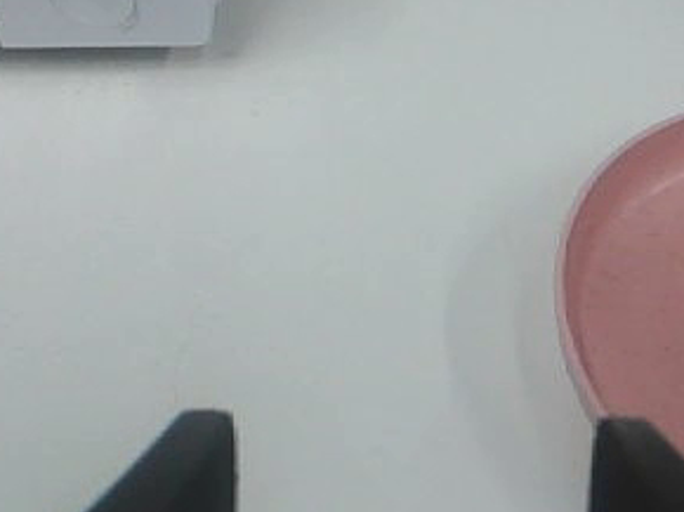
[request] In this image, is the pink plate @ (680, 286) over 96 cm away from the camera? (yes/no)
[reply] no
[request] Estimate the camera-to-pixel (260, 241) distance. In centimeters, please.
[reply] approx. 47.0 cm
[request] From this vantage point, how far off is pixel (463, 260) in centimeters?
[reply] approx. 45.7 cm
